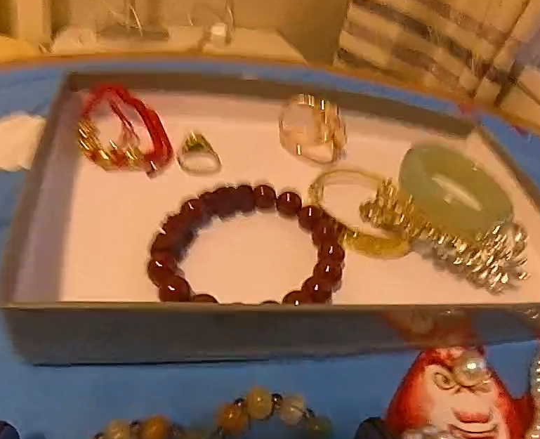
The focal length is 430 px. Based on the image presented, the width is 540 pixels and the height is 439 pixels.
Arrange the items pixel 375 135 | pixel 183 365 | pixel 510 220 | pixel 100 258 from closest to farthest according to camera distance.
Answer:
1. pixel 183 365
2. pixel 100 258
3. pixel 510 220
4. pixel 375 135

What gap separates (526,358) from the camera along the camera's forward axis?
0.586 feet

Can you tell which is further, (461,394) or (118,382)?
(461,394)

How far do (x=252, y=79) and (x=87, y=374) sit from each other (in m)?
0.195

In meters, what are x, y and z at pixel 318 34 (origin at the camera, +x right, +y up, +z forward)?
(0.140, 0.482, 1.056)

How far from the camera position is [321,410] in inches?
5.26

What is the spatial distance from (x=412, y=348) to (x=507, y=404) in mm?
54

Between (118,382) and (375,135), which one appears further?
(375,135)

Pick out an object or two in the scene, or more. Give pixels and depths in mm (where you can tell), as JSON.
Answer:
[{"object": "dark red bead bracelet", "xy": [247, 246]}, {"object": "jade bangle", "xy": [458, 190]}, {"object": "red cord bracelet", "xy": [121, 127]}, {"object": "tray", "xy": [191, 331], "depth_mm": 121}]

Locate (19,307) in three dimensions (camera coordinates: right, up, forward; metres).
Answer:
(-0.065, -0.021, 0.098)

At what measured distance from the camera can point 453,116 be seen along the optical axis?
0.991ft

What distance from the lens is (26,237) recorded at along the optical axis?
0.130 meters

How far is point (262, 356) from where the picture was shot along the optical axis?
13.9 centimetres

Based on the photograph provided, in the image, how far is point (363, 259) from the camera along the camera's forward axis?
0.194 m

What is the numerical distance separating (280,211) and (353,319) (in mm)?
76

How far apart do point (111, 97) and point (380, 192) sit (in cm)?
15.4

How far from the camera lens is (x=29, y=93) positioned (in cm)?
24.7

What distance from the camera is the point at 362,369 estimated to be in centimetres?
15.1
